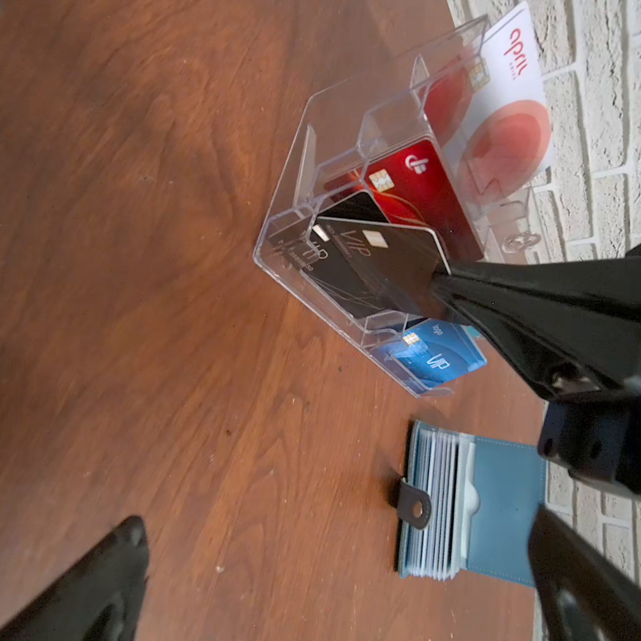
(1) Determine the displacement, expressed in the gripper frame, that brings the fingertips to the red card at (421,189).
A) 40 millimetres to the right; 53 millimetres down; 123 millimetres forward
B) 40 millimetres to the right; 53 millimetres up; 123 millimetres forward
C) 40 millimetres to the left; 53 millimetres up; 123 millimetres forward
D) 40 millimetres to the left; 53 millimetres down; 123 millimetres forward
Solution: B)
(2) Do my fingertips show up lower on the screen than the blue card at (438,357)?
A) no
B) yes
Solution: B)
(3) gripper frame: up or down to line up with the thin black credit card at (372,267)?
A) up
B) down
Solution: A)
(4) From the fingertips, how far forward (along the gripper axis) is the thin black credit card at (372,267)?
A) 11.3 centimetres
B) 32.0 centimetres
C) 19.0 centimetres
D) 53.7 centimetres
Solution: A)
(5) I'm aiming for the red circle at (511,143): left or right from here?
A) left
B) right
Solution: B)
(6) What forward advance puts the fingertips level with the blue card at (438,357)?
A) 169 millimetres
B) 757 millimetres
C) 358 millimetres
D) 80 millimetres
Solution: A)
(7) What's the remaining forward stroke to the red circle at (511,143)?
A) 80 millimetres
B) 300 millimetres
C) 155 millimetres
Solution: C)
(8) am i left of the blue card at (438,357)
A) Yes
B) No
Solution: A)
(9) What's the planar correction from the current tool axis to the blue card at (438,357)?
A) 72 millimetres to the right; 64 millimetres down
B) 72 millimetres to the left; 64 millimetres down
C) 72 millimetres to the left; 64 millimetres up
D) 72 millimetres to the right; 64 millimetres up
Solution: A)
